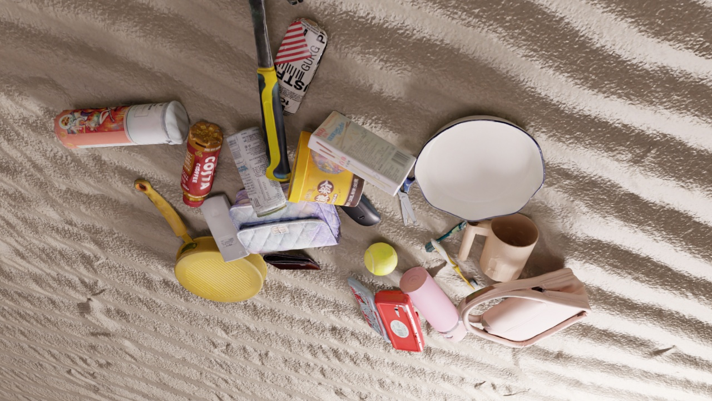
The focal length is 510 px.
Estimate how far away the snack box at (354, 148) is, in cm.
80.0
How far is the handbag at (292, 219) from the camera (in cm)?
96.4
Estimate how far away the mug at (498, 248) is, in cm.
92.3
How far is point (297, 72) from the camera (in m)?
0.738
